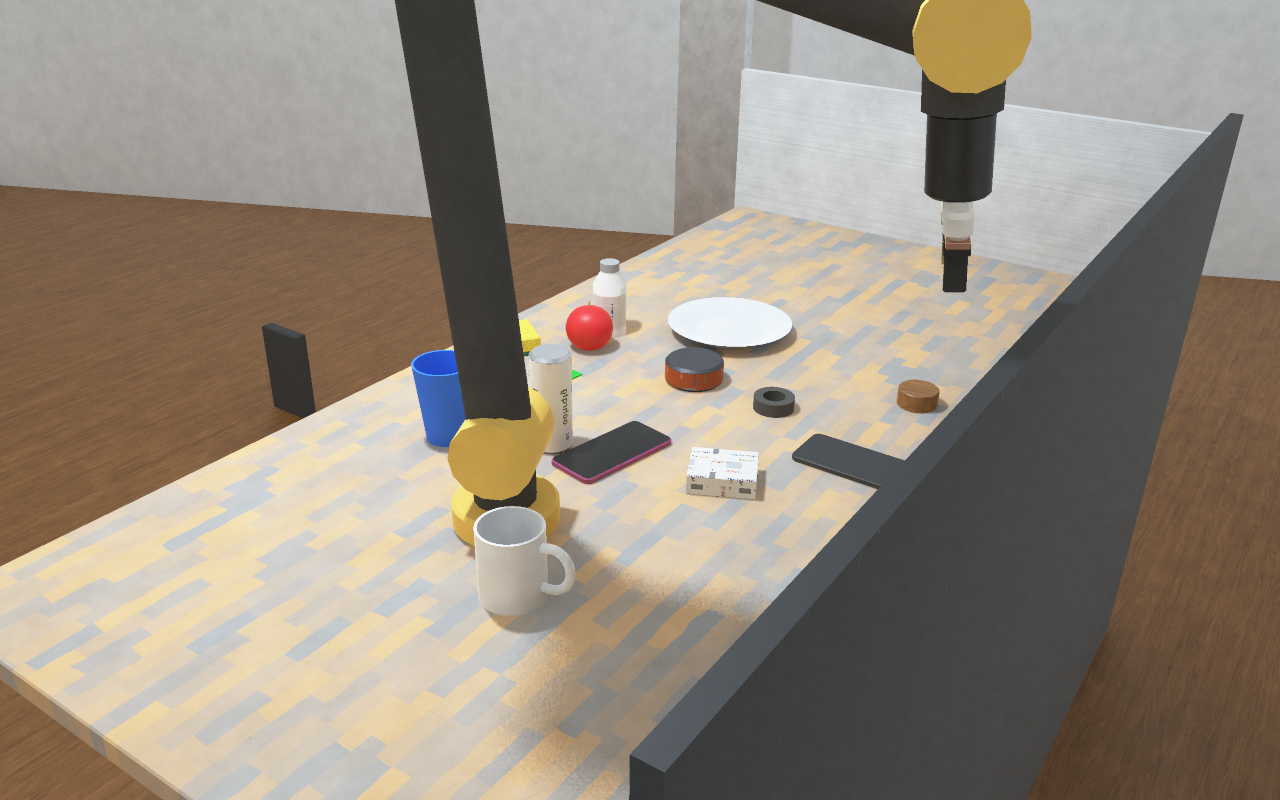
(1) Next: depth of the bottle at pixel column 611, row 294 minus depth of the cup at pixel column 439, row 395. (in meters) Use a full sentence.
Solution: Compared with the cup at pixel column 439, row 395, the bottle at pixel column 611, row 294 is farther from the lens by 0.32 meters.
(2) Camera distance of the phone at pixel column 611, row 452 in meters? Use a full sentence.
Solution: The z-distance from the camera to the phone at pixel column 611, row 452 is 1.40 meters.
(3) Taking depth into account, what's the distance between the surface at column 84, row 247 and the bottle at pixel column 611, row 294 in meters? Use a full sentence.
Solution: Going straight from the surface at column 84, row 247 to the bottle at pixel column 611, row 294 covers 3.25 meters.
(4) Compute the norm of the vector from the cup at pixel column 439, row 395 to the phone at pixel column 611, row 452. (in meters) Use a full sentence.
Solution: Between the cup at pixel column 439, row 395 and the phone at pixel column 611, row 452, the distance is 0.23 meters.
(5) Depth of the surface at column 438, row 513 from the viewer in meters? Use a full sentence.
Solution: The surface at column 438, row 513 lies at roughly 1.28 meters from the camera.
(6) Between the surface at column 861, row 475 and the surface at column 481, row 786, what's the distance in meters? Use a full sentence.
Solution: The vector from the surface at column 861, row 475 to the surface at column 481, row 786 has a length of 0.64 meters.
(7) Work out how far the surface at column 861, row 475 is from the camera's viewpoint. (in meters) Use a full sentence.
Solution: The camera is separated from the surface at column 861, row 475 by 1.35 meters.
